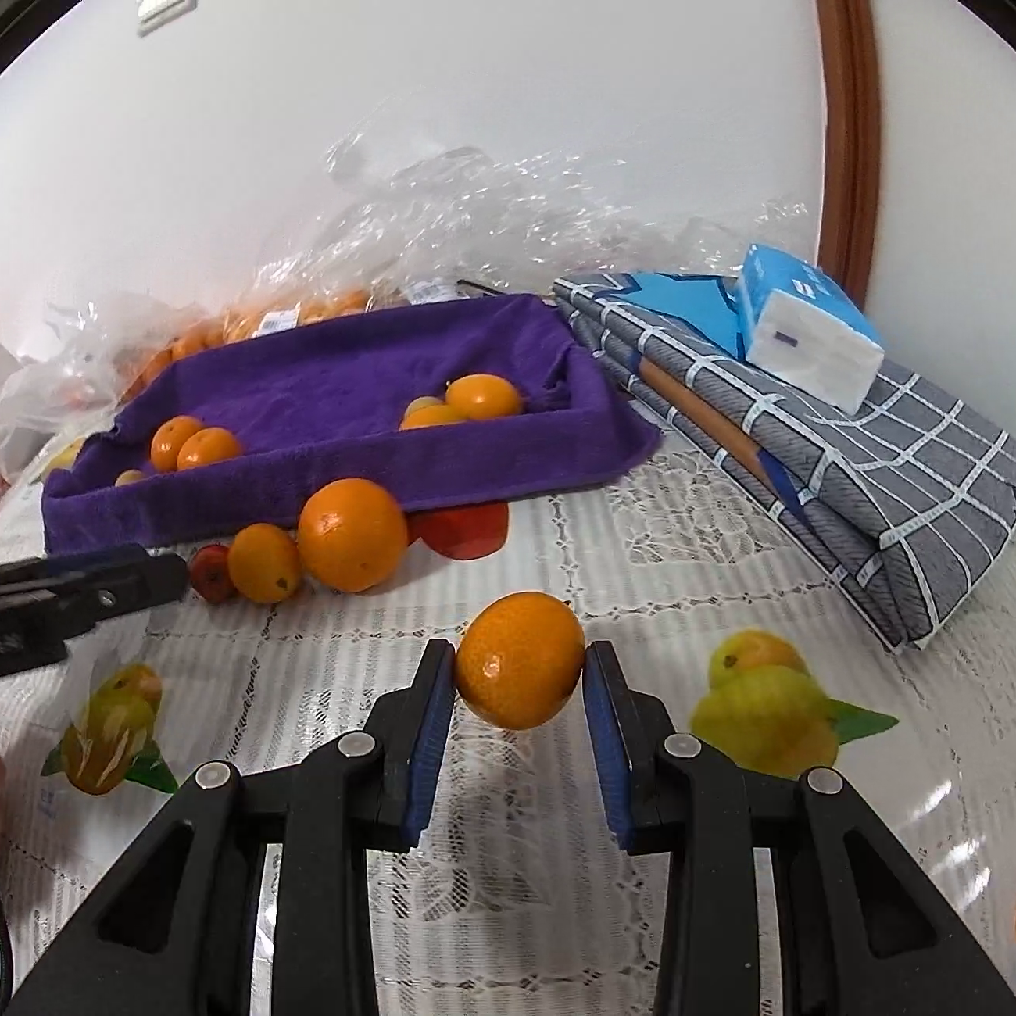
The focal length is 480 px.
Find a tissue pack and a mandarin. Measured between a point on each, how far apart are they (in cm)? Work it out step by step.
Tissue pack: pixel (798, 330), depth ≈ 23.7 cm
Mandarin: pixel (518, 668), depth ≈ 10.5 cm
Offset across the image ≈ 22.7 cm
Depth offset = 23.7 − 10.5 = 13.2 cm
Total distance = √(offset across the image² + depth offset²) = √(22.7² + 13.2²) = 26.3 cm
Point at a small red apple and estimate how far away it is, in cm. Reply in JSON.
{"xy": [212, 573], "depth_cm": 17.4}
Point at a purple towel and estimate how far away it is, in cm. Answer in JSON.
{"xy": [276, 492], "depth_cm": 20.0}
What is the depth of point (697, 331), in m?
0.28
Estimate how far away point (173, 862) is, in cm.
4.5
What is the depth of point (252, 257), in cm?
42.8
